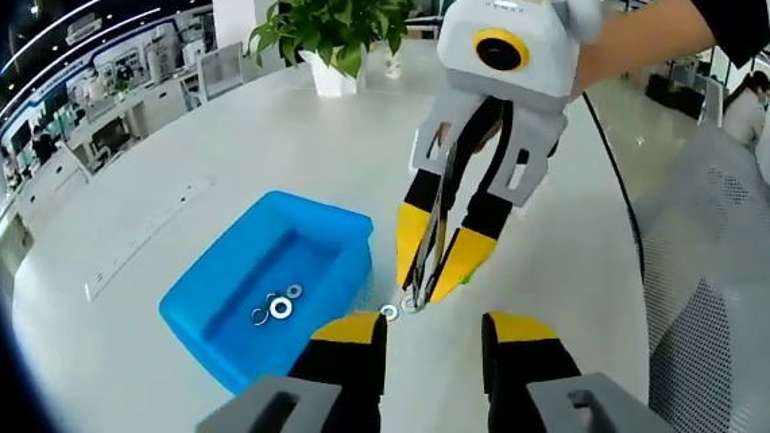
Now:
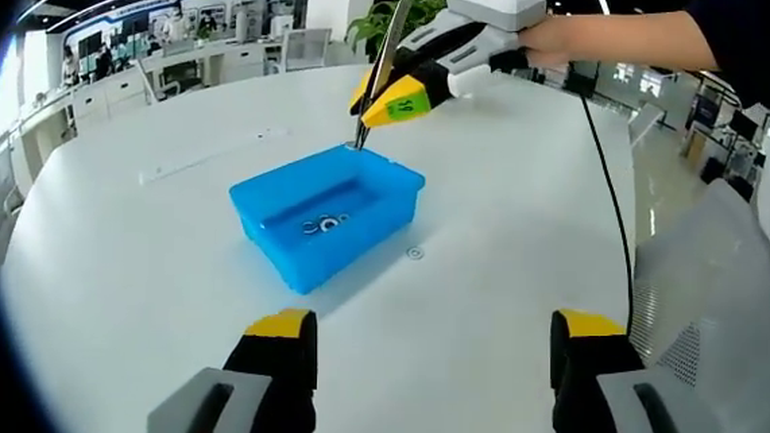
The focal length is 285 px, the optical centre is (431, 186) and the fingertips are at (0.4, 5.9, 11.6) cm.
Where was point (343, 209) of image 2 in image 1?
[291, 278]
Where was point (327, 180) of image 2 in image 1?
[262, 244]
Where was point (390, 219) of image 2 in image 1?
[347, 284]
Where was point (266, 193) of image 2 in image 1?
[199, 291]
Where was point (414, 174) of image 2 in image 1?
[358, 216]
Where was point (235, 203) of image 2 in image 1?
[168, 322]
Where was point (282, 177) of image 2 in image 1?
[212, 262]
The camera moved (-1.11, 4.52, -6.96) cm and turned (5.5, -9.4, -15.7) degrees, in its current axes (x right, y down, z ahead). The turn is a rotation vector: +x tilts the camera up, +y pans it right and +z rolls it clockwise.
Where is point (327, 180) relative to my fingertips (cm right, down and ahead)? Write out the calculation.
Match in image 1: (262, 244)
Lens distortion: large, but it mostly cancels out here
With the camera's turn undone = (262, 244) rotated by (-5.5, 9.4, 15.7) degrees = (306, 228)
Parallax in y = 228 − 180 = 48 px
Pixels from centre = 228 − 186 = 42 px
Depth = (focal length × move down − pixels from centre × move ahead) ÷ parallax = (285 × 4.52 − 42 × (-6.96)) ÷ 48 = (1288.2 − (-292.32)) ÷ 48 = 1580.52 ÷ 48 = 32.9 cm
Right of the camera ≈ -12.7 cm
Down from the camera ≈ -0.7 cm
Offset = (right, down, depth) − fingertips = (-12.7, -0.7, 32.9) − (0.4, 5.9, 11.6) = (-13.1, -6.6, 21.3) cm
Between the fingers? no
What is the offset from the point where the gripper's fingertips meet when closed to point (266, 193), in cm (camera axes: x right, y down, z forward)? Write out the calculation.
Match in image 1: (199, 291)
Lens distortion: too large to triangulate
Depth by eye ≈ 25.7 cm
Right of the camera ≈ -16.9 cm
Down from the camera ≈ 0.8 cm
Offset = (right, down, depth) − fingertips = (-16.9, 0.8, 25.7) − (0.4, 5.9, 11.6) = (-17.3, -5.1, 14.1) cm
Between the fingers? no
